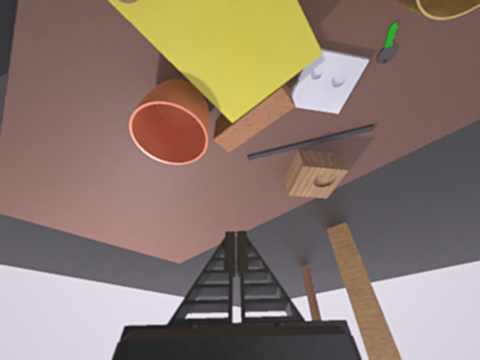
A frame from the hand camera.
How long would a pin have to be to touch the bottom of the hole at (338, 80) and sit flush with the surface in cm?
0.4 centimetres
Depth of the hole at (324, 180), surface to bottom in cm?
0.7 centimetres
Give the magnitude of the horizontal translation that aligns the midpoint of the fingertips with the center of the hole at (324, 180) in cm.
20.1 centimetres
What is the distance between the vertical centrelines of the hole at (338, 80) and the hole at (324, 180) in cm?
15.4 centimetres
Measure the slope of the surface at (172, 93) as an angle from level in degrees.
88°
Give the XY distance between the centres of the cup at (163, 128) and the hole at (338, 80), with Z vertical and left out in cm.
20.9 centimetres
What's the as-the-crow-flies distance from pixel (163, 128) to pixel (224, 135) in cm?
9.2 centimetres
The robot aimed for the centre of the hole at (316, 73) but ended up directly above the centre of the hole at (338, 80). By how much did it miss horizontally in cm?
3.1 centimetres
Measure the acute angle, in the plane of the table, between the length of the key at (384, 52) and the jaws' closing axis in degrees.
68°
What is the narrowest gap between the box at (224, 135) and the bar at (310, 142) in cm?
5.4 centimetres
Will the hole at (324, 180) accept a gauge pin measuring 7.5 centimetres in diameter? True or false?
false
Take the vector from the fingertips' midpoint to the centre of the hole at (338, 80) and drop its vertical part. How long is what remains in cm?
13.1 centimetres
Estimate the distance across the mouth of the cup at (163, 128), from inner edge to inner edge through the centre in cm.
8.3 centimetres
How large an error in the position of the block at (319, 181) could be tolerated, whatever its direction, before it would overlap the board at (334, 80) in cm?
7.6 centimetres
